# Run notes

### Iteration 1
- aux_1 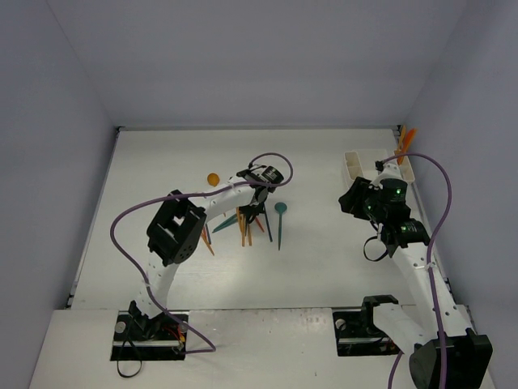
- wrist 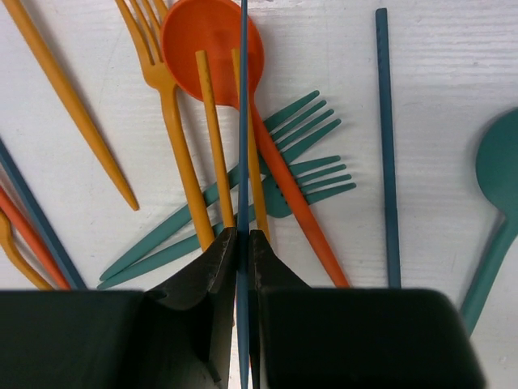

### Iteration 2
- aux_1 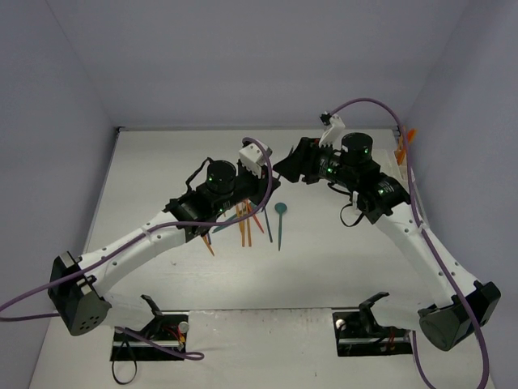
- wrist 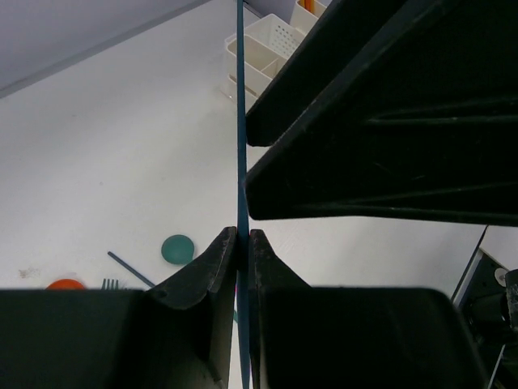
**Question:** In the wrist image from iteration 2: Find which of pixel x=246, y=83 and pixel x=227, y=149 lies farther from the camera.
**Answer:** pixel x=227, y=149

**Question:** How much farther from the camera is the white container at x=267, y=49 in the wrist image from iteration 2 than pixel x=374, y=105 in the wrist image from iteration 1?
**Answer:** 29.2 cm

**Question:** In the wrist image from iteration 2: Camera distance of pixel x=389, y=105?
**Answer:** 6.5 cm

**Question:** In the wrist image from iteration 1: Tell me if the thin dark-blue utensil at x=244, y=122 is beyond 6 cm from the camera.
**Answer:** yes

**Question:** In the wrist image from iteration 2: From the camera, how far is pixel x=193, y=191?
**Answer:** 46.4 cm

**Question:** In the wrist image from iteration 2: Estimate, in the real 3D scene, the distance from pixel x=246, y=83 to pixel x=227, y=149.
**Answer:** 11.2 cm

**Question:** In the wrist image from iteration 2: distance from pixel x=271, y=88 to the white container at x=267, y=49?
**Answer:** 34.3 cm

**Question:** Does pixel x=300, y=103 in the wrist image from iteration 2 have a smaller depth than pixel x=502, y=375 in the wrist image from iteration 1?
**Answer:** yes

